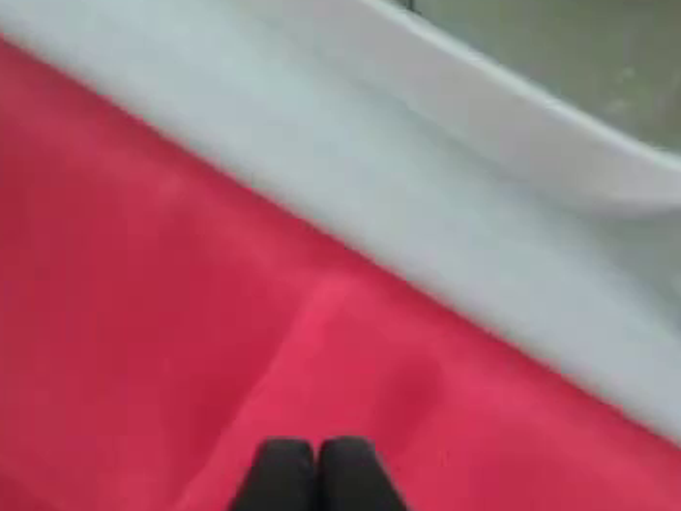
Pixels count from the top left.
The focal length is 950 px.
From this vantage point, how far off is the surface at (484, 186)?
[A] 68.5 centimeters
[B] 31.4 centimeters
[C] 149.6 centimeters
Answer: [B] 31.4 centimeters
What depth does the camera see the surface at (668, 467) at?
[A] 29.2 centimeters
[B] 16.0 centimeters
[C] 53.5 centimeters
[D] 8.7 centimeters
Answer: [A] 29.2 centimeters
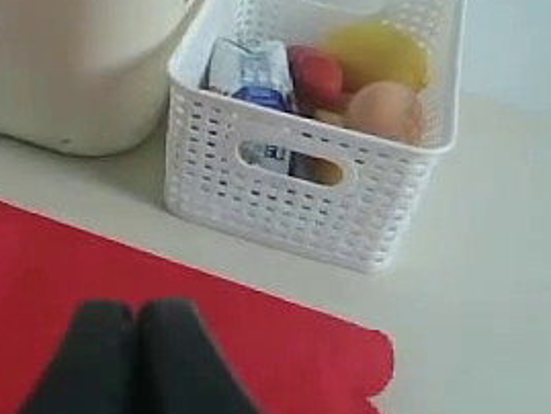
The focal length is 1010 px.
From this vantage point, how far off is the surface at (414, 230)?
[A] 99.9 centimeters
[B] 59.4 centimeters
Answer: [B] 59.4 centimeters
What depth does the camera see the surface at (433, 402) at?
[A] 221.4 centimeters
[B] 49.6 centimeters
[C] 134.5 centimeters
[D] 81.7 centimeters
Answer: [B] 49.6 centimeters
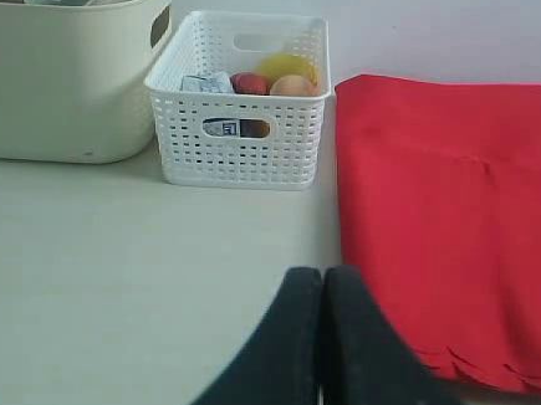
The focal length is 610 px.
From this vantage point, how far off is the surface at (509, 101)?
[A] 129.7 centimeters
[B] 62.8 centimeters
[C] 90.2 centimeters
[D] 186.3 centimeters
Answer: [B] 62.8 centimeters
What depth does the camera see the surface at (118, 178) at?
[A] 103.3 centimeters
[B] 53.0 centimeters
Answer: [B] 53.0 centimeters
